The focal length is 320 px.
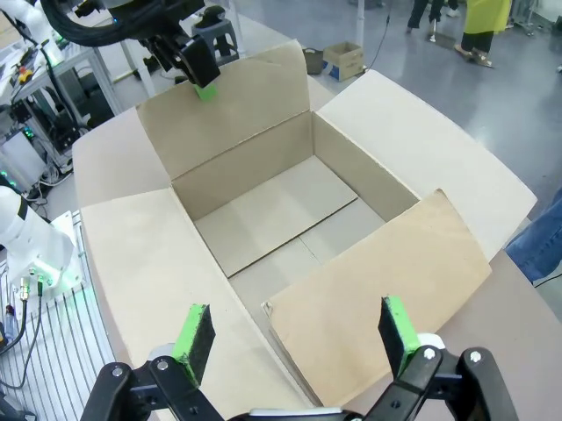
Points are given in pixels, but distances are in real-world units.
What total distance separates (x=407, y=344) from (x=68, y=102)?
217.7 cm

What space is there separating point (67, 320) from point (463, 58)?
315.3 centimetres

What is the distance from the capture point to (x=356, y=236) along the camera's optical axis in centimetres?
46.5

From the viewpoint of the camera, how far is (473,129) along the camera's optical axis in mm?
1730

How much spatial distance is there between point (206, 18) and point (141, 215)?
7.166 ft

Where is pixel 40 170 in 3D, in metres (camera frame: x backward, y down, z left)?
(-1.784, -0.347, 1.717)

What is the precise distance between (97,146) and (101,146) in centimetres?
1.3

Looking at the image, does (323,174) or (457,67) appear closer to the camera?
(323,174)

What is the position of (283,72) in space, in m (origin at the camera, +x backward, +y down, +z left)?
(-0.412, -0.206, -0.002)

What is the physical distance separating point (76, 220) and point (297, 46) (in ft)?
2.24

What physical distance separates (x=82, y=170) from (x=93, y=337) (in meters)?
0.36

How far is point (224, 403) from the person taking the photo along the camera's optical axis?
24.3 centimetres

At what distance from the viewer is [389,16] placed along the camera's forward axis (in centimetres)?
277.9

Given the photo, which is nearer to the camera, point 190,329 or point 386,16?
point 190,329

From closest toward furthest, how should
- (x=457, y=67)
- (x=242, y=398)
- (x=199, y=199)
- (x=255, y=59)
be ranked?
(x=242, y=398) → (x=255, y=59) → (x=199, y=199) → (x=457, y=67)

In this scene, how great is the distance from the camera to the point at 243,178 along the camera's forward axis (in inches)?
19.88

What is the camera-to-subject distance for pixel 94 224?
339mm

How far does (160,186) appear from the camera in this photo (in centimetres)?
55.8

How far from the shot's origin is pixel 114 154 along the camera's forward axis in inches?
24.67

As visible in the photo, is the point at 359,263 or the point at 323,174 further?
the point at 323,174

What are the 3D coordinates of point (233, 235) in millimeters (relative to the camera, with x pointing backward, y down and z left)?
(-482, 25, 74)

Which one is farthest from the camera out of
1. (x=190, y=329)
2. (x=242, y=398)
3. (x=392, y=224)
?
(x=392, y=224)

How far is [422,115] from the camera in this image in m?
0.42
